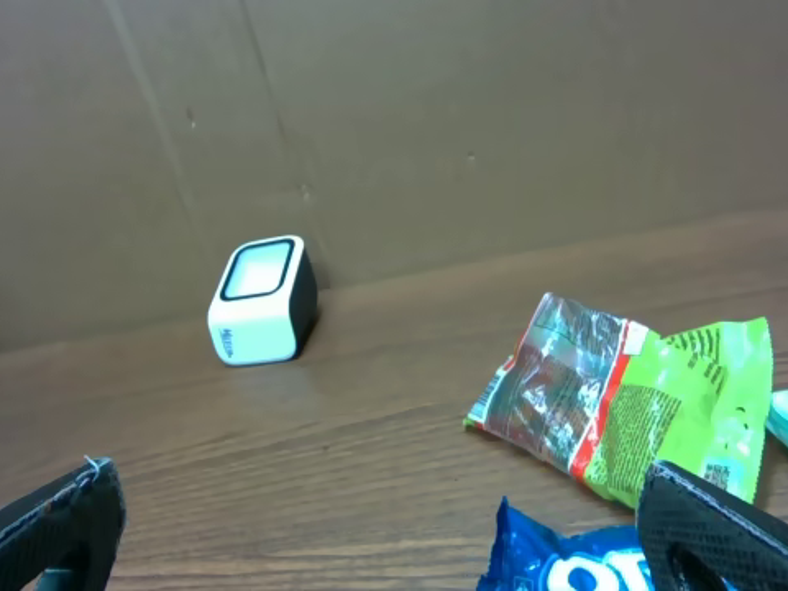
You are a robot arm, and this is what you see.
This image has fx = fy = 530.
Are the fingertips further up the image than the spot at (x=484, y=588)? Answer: Yes.
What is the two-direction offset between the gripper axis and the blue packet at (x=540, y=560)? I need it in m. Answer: Go 0.070 metres right and 0.130 metres down.
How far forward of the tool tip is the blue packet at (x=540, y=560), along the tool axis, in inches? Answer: I'd say 3.5 inches.
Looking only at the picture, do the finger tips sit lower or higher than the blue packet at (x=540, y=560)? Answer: In the picture, the finger tips appear higher than the blue packet at (x=540, y=560).
